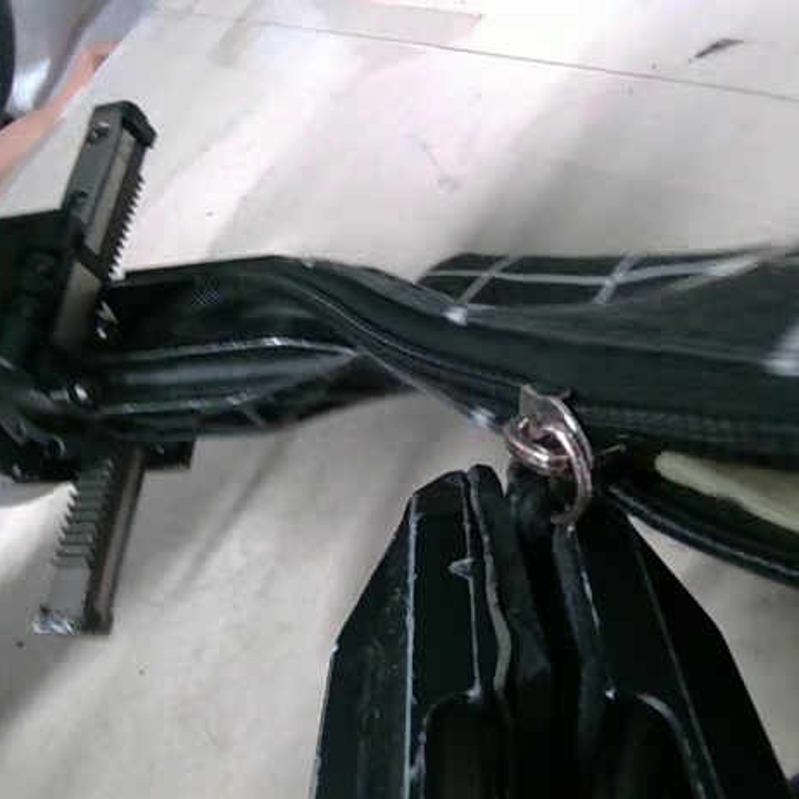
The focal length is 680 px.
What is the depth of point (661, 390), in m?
0.07
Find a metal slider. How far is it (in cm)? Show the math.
Location: (546, 439)
Edges: (521, 389), (581, 515)
Span in pixels = sqrt((581 - 521)^2 + (515 - 389)^2) = 140 px
True span: about 1.6 cm
Depth = focal length * true span / span in pixels = 680 * 1.6 / 140 = 7.8 cm
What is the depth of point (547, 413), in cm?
7.7
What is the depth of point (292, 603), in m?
0.19
